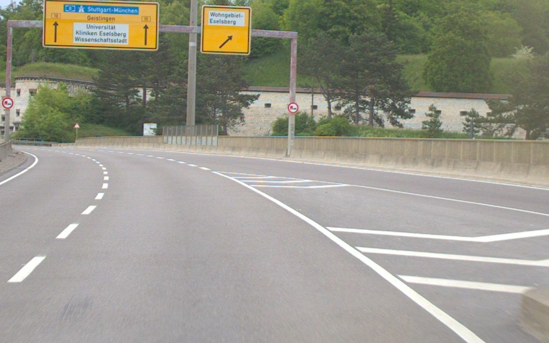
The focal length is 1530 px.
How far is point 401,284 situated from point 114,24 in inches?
2476

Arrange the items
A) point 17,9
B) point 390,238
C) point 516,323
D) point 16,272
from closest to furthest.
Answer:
point 516,323
point 16,272
point 390,238
point 17,9

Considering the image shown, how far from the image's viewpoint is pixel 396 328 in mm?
11930

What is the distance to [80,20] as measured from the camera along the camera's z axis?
251 feet

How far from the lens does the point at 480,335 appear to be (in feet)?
37.8

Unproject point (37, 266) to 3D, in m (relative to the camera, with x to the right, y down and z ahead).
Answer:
(-2.60, 1.03, 16.79)

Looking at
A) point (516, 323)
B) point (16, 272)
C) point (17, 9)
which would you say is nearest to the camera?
point (516, 323)

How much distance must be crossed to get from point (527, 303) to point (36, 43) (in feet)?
212

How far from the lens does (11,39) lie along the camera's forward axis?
2994 inches

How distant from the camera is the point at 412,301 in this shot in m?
13.8

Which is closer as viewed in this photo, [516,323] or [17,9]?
[516,323]

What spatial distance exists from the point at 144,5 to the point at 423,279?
62.4 meters

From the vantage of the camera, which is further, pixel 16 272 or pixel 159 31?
pixel 159 31

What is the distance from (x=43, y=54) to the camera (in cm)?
7645

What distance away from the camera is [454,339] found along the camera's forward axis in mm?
11315

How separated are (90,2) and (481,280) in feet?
206

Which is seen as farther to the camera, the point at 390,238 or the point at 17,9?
the point at 17,9

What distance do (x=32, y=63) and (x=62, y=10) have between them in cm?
304

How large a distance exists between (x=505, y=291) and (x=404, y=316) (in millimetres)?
2312

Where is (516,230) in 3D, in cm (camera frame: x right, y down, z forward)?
(364, 88, 2314)

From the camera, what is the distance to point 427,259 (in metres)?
18.2

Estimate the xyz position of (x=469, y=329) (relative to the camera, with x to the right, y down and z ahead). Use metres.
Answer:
(1.49, 1.21, 11.83)

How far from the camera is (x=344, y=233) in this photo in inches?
870
